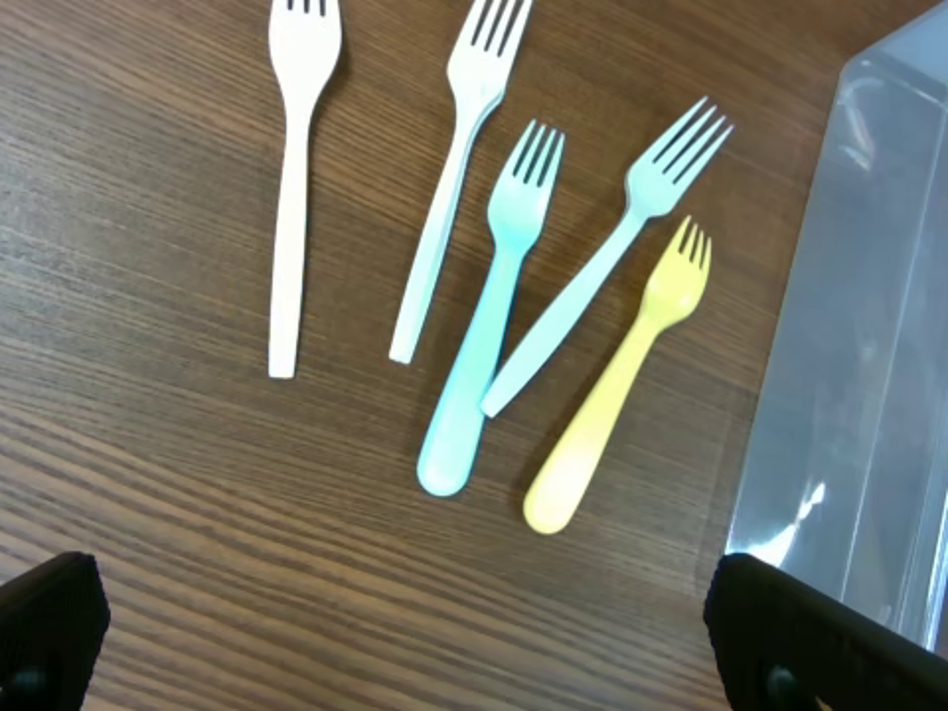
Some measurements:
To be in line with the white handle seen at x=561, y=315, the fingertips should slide 0.064 m to the right.
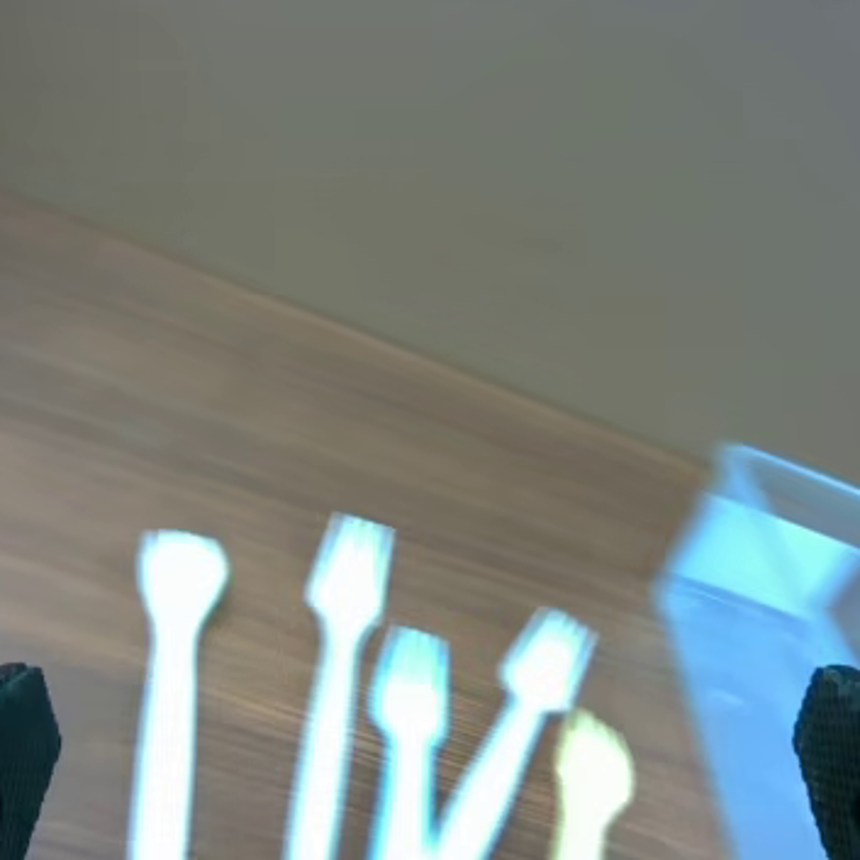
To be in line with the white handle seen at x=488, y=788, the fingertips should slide 0.022 m to the right.
